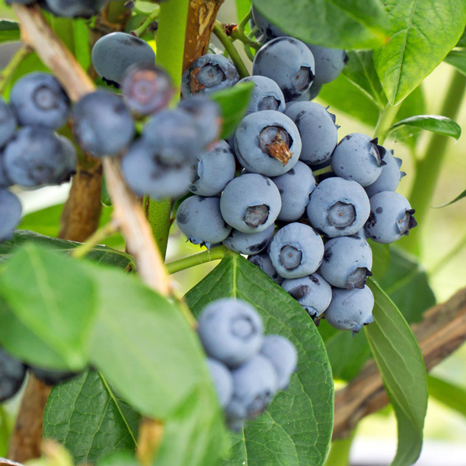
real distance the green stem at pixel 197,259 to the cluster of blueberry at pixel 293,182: 4.0 cm
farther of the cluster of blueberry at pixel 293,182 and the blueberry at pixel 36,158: the cluster of blueberry
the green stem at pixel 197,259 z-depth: 26.8 cm
